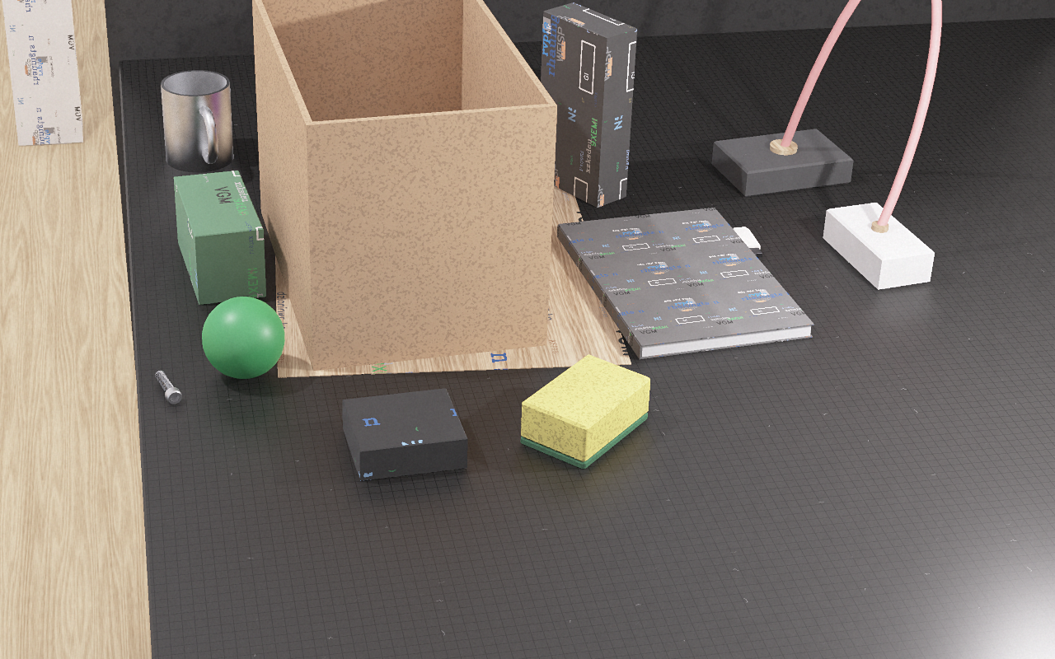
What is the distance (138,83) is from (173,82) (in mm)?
200

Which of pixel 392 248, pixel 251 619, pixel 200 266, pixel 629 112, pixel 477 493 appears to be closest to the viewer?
pixel 251 619

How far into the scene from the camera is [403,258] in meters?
1.50

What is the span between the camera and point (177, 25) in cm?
209.5

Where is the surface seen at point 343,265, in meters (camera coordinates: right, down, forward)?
(-0.148, -0.051, 1.491)

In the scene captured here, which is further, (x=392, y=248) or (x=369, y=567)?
(x=392, y=248)

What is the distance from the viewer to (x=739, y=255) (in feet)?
5.60

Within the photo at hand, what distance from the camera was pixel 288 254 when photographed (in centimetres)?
161.4

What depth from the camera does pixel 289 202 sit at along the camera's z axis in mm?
1566

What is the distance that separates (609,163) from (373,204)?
38.9cm

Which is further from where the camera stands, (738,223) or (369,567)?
(738,223)

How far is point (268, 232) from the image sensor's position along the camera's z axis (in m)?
1.74

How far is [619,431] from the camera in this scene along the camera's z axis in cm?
145.0

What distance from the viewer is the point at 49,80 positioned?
3.78 m

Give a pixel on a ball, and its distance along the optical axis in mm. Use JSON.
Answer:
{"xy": [243, 338], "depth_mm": 1476}

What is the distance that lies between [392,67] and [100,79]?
2.58 m

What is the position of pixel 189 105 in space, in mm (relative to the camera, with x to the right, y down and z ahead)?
(-331, -219, 1818)

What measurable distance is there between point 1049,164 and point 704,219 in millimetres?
419
